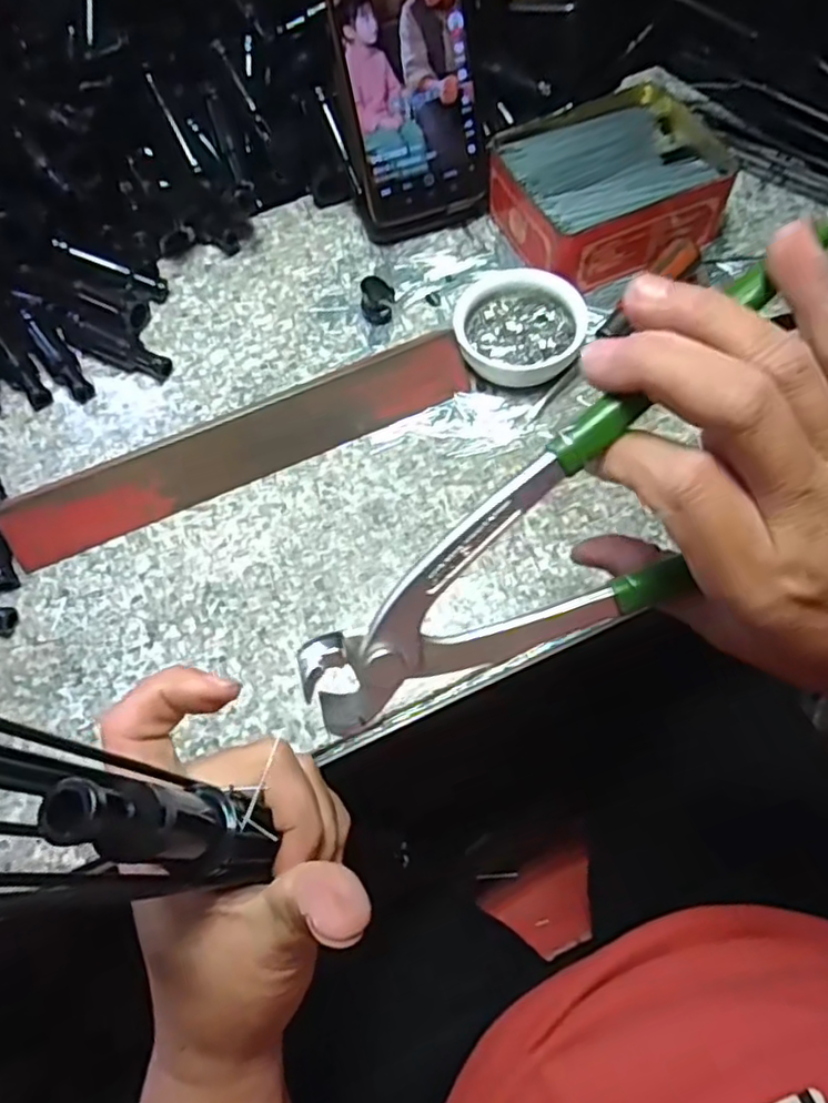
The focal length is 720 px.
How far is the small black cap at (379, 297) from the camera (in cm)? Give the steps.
Edge pixels: (376, 275), (376, 326)
Physical size ≈ 3.1 cm
Size in the image = 326 − 275 = 51 px
Distance from the camera = focal length × physical size / size in the image = 720 × 3.1 / 51 = 43.8 cm
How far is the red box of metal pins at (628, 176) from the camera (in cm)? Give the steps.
Edge pixels: (498, 230), (723, 145)
Physical size ≈ 14.8 cm
Size in the image = √((723 − 498)² + (230 − 145)²) = 241 px
Distance from the camera = focal length × physical size / size in the image = 720 × 14.8 / 241 = 44.2 cm
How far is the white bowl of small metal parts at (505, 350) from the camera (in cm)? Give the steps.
Edge pixels: (452, 328), (587, 328)
Physical size ≈ 7.7 cm
Size in the image = 587 − 452 = 135 px
Distance from the camera = focal length × physical size / size in the image = 720 × 7.7 / 135 = 41.1 cm
